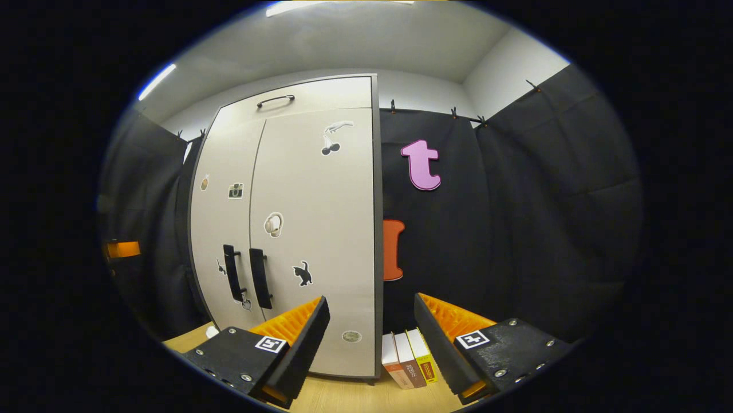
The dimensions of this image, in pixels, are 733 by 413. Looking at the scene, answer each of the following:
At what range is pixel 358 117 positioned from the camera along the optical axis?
14.12 inches

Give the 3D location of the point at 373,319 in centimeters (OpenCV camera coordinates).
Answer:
(1.3, 24.7, 30.8)

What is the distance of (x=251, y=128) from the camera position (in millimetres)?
347

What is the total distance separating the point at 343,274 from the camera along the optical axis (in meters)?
0.313

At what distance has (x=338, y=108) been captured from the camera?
36.4 centimetres

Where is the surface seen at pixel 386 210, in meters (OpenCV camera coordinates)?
(0.082, -0.001, 0.784)

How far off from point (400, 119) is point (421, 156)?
0.945ft

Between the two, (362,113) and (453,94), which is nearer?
(362,113)

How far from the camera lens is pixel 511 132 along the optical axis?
60.9 centimetres

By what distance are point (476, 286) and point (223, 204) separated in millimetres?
1038

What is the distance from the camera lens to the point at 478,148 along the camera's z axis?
2.692ft

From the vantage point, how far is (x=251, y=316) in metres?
0.294

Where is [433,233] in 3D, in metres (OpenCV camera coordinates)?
(0.293, 0.110, 0.762)

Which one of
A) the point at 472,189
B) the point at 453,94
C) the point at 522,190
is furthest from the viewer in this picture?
the point at 453,94

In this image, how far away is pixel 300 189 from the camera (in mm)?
326

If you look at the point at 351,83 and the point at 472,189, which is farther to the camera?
the point at 472,189

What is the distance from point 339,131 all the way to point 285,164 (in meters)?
0.138

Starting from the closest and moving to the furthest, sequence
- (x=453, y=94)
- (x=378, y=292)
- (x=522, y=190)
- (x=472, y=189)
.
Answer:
1. (x=378, y=292)
2. (x=522, y=190)
3. (x=472, y=189)
4. (x=453, y=94)

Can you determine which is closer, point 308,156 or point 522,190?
point 308,156

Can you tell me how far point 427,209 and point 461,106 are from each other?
36.24 inches

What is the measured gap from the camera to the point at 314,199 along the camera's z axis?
32.5cm

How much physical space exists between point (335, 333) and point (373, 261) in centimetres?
20.2

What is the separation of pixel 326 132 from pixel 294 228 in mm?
233
